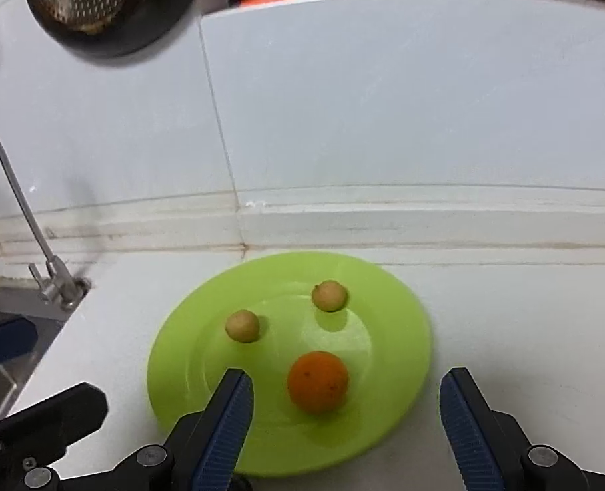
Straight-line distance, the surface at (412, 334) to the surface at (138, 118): 341 mm.
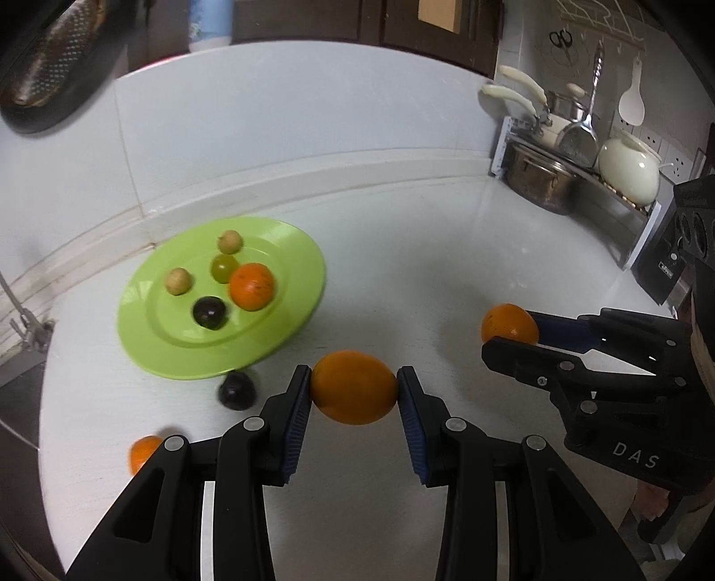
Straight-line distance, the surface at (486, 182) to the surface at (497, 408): 535 mm.
